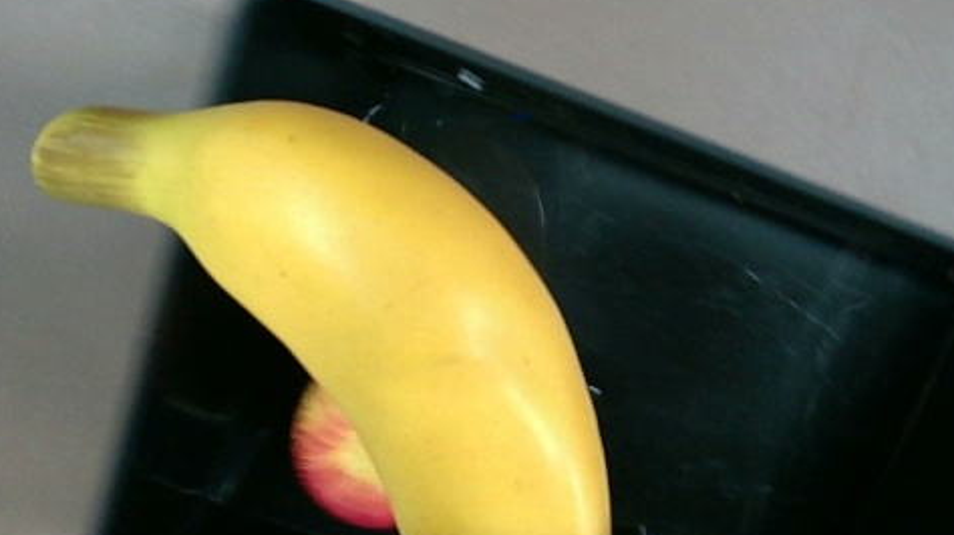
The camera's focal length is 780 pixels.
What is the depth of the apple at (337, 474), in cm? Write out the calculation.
Physical size ≈ 5.5 cm
Endpoints: (300, 400), (363, 526)
Apparent size = √((363 − 300)² + (526 − 400)²) = 141 px
Distance from the camera = focal length × physical size ÷ apparent size = 780 × 5.5 ÷ 141 = 30.4 cm
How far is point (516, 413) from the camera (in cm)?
12.2
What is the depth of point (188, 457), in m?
0.311
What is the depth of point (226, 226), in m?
0.121
